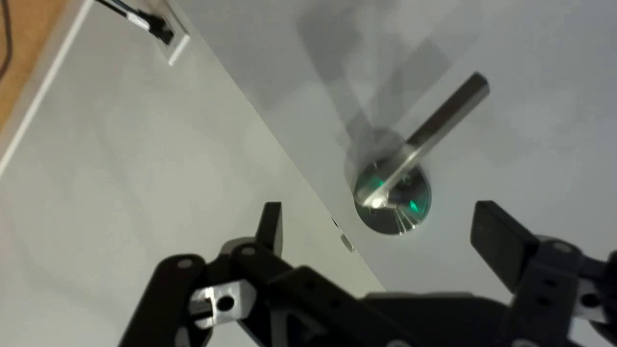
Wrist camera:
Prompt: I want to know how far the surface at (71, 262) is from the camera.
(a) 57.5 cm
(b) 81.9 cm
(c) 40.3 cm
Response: b

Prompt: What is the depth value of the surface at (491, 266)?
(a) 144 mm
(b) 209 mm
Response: a

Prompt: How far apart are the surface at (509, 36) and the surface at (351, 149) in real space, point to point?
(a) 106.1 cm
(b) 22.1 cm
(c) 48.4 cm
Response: b

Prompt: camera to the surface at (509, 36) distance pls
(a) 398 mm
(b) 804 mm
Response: a

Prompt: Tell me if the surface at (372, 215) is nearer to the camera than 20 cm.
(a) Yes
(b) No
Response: b

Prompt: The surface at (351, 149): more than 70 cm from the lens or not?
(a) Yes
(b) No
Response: b

